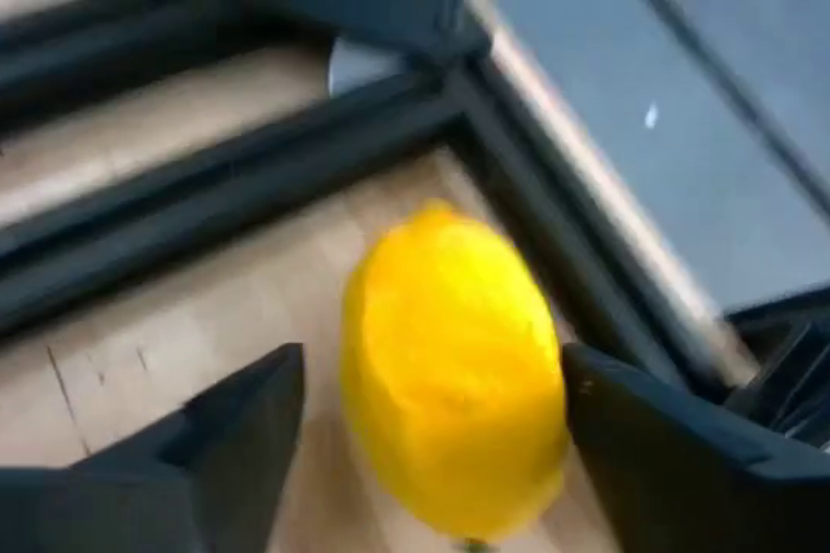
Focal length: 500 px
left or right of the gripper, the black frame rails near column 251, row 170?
From what I can see, left.
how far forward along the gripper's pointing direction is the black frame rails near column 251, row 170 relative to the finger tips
Around 3.1 cm forward.
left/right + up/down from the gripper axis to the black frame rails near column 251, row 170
It's 4.6 cm left and 3.9 cm up in the gripper's frame.
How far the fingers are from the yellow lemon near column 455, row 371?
My estimate: 2.4 cm.
